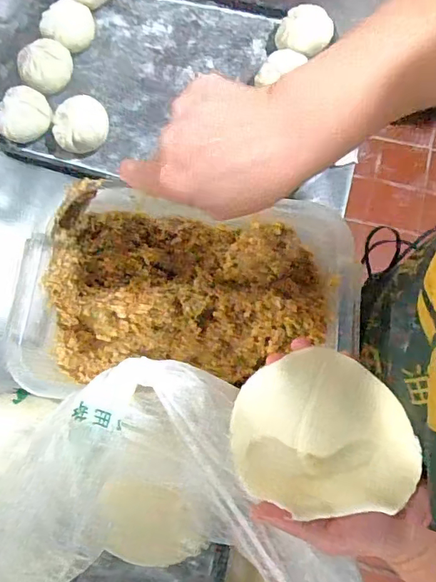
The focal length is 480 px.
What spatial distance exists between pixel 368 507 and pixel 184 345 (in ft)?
0.657

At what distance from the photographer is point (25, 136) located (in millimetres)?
591

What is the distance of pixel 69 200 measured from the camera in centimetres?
37.7

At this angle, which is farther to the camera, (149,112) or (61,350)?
(149,112)

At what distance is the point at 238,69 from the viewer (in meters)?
0.626

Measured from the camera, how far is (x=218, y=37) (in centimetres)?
64.3

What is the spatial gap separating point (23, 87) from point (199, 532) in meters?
0.546

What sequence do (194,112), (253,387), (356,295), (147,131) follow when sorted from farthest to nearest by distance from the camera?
(147,131), (356,295), (253,387), (194,112)

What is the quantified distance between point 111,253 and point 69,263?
3.9 cm

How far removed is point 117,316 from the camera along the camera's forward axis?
0.422m

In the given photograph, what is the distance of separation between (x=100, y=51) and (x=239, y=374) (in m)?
0.484

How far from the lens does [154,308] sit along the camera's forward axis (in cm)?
42.8

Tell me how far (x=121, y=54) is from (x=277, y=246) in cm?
40.0

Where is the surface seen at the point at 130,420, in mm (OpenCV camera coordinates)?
(-67, 99, 363)

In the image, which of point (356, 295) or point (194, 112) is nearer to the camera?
point (194, 112)

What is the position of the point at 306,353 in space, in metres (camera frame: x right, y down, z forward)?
(0.063, 0.044, 0.336)

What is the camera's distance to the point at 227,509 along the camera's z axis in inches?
13.82

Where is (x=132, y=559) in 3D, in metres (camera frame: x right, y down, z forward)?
(-0.078, 0.244, 0.430)

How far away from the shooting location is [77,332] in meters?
0.457

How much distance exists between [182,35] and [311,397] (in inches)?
20.83

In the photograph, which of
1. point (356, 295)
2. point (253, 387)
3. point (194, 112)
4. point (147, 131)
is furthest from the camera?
point (147, 131)

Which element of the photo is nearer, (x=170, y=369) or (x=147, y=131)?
(x=170, y=369)

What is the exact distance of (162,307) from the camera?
42.8 cm
